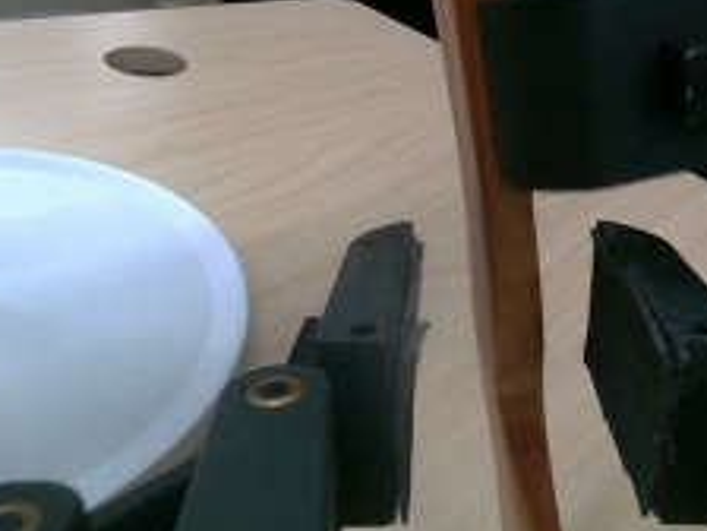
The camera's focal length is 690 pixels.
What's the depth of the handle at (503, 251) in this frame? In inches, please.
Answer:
3.8 in or so.
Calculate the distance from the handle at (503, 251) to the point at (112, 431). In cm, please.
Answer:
The distance is about 16.1 cm.
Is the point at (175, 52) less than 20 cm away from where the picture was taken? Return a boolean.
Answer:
false
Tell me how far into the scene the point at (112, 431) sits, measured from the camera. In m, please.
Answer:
The camera is 0.218 m from the point at (112, 431).
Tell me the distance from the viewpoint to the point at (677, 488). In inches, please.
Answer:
3.0 in from the camera.
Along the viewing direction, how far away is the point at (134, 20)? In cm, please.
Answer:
Roughly 50.7 cm from the viewpoint.
